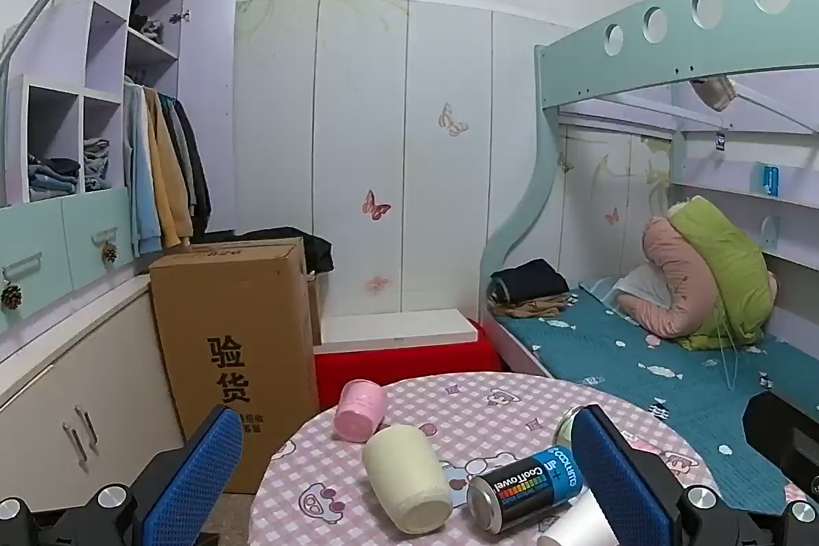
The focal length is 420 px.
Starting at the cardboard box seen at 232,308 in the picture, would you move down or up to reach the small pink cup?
down
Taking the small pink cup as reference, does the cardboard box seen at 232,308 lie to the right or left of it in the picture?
left
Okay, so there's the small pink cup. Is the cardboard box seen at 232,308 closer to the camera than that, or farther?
farther
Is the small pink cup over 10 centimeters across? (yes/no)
no
